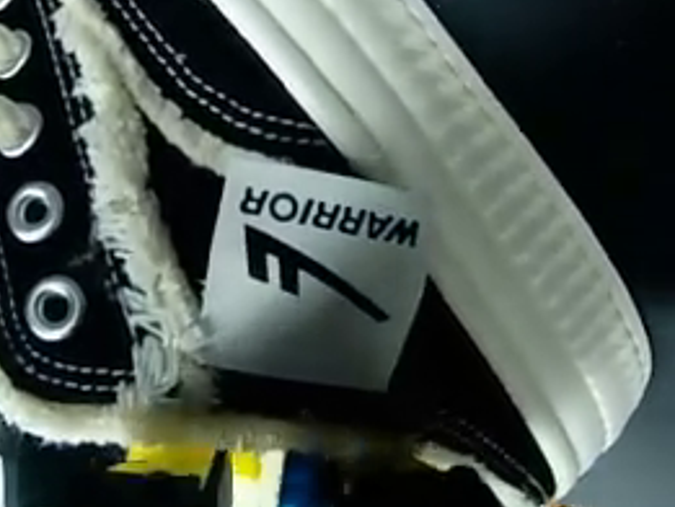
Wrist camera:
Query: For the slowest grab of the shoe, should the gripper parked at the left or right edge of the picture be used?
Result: right
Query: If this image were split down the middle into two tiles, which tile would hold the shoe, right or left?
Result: left
